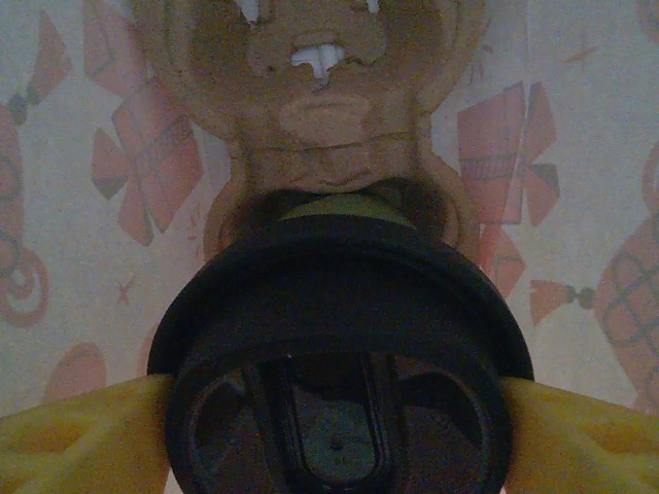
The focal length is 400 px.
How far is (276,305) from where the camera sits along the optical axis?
0.079m

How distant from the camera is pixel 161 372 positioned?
0.092 meters

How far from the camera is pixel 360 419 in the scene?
86mm

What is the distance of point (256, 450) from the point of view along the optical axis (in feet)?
0.283

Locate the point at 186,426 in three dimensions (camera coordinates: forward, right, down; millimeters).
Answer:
(79, -29, 36)

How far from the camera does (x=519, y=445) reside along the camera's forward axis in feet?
0.254

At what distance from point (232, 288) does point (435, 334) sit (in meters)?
0.044

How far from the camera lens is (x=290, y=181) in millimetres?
134

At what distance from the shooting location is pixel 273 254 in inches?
3.40

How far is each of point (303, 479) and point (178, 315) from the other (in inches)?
1.84

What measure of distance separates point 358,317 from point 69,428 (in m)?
0.055

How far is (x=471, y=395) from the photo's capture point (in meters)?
0.076

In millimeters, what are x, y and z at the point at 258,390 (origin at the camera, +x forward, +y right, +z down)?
(82, -15, 30)

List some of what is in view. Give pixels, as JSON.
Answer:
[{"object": "brown moulded-pulp carrier", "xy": [330, 103]}]

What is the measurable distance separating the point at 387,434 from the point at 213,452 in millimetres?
37
